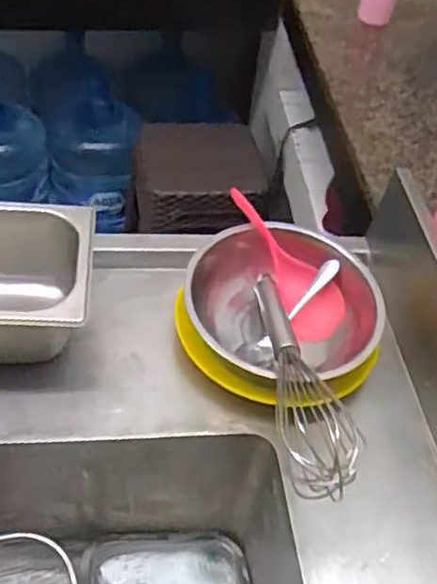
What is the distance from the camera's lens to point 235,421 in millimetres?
616

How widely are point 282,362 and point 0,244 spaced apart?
1.052 ft

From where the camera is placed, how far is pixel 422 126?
1011 millimetres

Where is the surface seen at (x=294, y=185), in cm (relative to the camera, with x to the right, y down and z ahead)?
(15.4, -21.3, 129.8)

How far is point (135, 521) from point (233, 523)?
0.121 meters

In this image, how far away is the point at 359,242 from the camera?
818 millimetres

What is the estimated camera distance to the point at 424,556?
21.43 inches

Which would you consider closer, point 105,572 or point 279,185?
point 105,572

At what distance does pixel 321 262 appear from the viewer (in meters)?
0.725

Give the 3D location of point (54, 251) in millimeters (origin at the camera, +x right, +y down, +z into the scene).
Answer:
(-174, -43, 679)

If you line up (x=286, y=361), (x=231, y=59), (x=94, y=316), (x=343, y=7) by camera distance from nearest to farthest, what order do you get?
(x=286, y=361) → (x=94, y=316) → (x=343, y=7) → (x=231, y=59)

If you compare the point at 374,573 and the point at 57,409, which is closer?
the point at 374,573

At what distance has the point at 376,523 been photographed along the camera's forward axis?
55.2cm

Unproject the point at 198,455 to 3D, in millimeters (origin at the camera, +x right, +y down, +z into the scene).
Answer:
(-20, 163, 628)

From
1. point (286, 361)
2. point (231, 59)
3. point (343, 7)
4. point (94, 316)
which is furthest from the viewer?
point (231, 59)

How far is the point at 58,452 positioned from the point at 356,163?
1.949ft

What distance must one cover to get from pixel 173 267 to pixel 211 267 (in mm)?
54

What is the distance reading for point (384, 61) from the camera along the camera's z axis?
45.31 inches

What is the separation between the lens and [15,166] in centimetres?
169.5

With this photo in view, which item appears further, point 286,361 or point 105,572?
point 105,572

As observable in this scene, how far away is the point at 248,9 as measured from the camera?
1.527 meters

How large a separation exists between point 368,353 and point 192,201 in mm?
831

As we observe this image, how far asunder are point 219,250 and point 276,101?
0.927m
